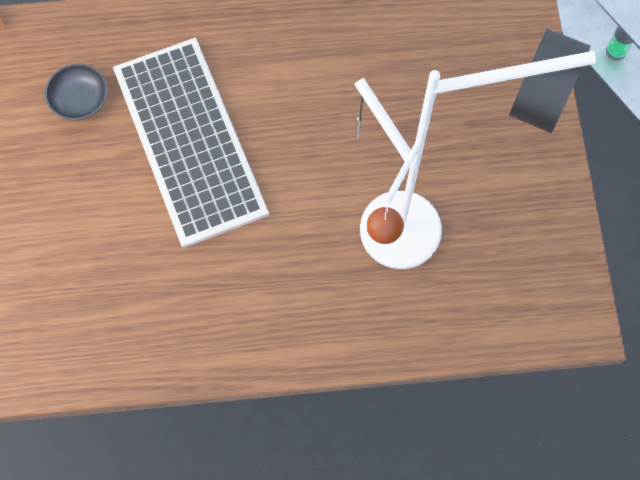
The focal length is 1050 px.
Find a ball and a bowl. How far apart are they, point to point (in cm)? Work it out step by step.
Ball: at (384, 226), depth ≈ 116.8 cm
Bowl: at (76, 91), depth ≈ 154.4 cm
Gap in the image plane ≈ 47.6 cm
Depth gap = 154.4 - 116.8 = 37.6 cm
Distance = √(gap in the image plane² + depth gap²) = √(47.6² + 37.6²) = 60.7 cm
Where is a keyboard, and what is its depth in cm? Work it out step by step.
Pixel: (190, 143)
Edge pixels: (148, 157), (231, 125)
Apparent size = √((231 - 148)² + (157 - 125)²) = 89 px
True size ≈ 12.7 cm
Depth = focal length × true size / apparent size = 1050 × 12.7 / 89 = 149.8 cm
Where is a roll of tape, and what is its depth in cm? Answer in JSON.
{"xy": [549, 86], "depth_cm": 104.9}
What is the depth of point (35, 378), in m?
1.410
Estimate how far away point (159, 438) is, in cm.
225.5
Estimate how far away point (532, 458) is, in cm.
224.2
